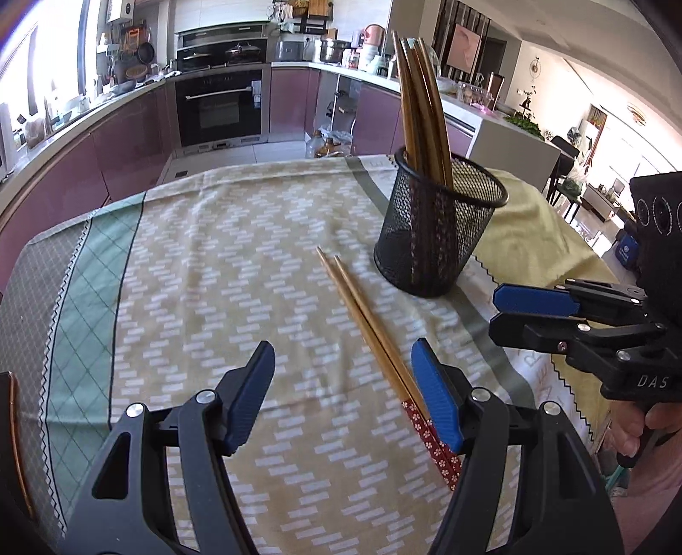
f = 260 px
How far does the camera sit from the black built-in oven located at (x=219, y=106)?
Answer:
1.72 m
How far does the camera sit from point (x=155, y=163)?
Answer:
1.43 m
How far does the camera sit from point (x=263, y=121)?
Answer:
2.00 m
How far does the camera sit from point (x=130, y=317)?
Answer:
0.15 m
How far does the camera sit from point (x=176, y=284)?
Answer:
0.18 m
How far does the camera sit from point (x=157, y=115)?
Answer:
1.38 m
